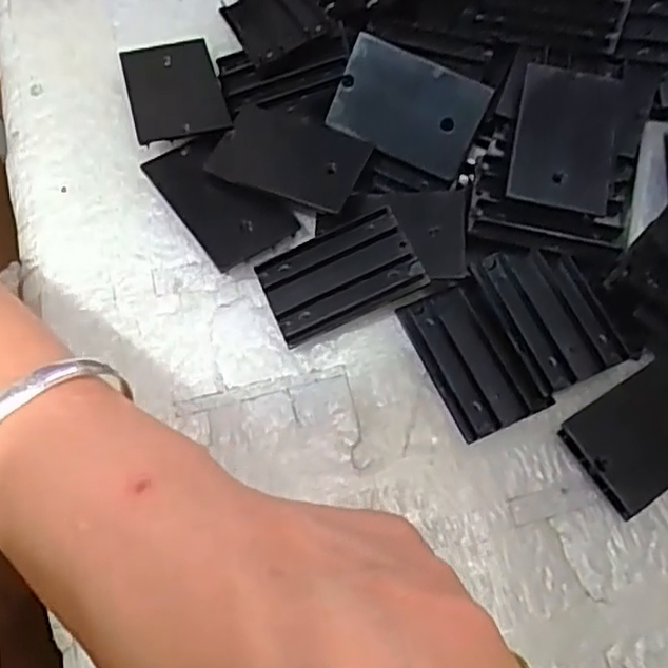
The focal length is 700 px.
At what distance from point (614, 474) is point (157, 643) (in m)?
0.157

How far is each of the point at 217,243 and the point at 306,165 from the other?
45 mm

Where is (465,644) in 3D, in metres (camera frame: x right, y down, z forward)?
(0.029, 0.069, 0.155)

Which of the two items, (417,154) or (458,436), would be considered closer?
(458,436)

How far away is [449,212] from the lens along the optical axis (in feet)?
0.848

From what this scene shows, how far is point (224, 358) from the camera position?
245mm

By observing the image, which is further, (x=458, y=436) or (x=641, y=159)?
(x=641, y=159)

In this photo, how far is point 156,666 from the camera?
0.449 ft

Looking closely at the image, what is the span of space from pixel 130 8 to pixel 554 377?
0.240 m

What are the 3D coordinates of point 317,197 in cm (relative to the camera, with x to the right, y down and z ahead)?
(-0.6, -5.1, 26.3)

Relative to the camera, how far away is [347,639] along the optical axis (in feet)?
0.473

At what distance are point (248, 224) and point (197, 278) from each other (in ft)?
0.091

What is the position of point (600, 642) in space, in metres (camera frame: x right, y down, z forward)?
(0.082, 0.095, 0.217)

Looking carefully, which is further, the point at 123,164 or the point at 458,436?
the point at 123,164

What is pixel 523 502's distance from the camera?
23.4 centimetres

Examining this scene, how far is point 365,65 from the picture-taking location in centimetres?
26.6

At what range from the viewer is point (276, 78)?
279mm

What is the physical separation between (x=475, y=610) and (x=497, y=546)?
0.066 metres

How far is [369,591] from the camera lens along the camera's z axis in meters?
0.155

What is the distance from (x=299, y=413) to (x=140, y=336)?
62 millimetres

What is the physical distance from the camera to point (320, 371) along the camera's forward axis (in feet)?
0.819
